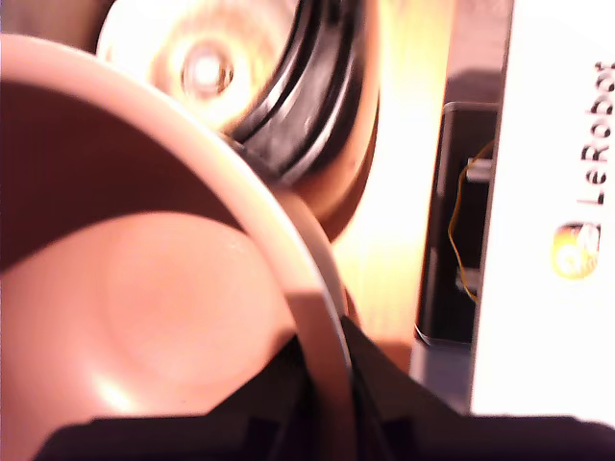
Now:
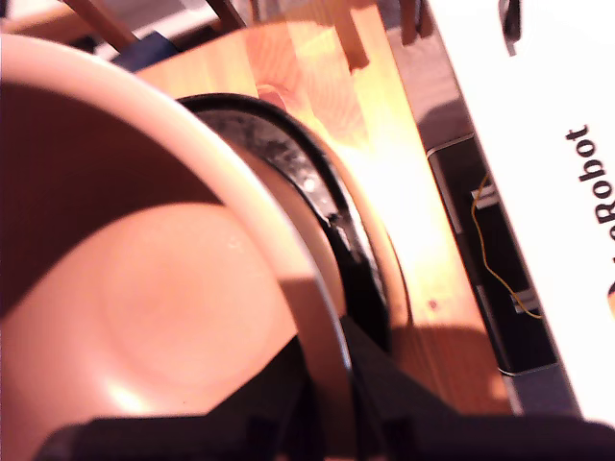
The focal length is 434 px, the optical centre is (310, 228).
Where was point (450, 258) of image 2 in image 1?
[418, 137]
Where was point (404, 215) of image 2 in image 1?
[394, 78]
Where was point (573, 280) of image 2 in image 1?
[520, 195]
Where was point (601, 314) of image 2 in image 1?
[530, 236]
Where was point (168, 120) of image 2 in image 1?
moved
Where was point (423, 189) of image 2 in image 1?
[424, 59]
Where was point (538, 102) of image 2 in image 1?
[572, 13]
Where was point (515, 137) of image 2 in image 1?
[535, 39]
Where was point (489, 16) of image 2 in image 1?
out of view
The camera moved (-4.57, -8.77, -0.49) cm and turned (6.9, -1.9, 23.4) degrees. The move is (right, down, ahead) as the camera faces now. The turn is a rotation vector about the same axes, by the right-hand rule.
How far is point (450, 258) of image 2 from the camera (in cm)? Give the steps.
Same point in image 1: (418, 137)
Lens distortion: small
Without the rotation = (418, 137) rotated by (-6.9, 1.9, -23.4) degrees = (396, 151)
Disparity in y = 151 − 258 = -107 px
Pixels from centre = 151 − 228 = -77 px
Depth = (focal length × move down − pixels from centre × move ahead) / disparity = (434 × (-8.77) − (-77) × (-0.49)) / (-107) = (-3806.18 − 37.73) / (-107) = -3843.91 / (-107) = 35.9 cm
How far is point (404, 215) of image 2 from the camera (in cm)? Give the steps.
Same point in image 1: (394, 78)
Lens distortion: small
Without the rotation = (394, 78) rotated by (-6.9, 1.9, -23.4) degrees = (351, 110)
Disparity in y = 110 − 215 = -105 px
Pixels from centre = 110 − 228 = -118 px
Depth = (focal length × move down − pixels from centre × move ahead) / disparity = (434 × (-8.77) − (-118) × (-0.49)) / (-105) = (-3806.18 − 57.82) / (-105) = -3864 / (-105) = 36.8 cm
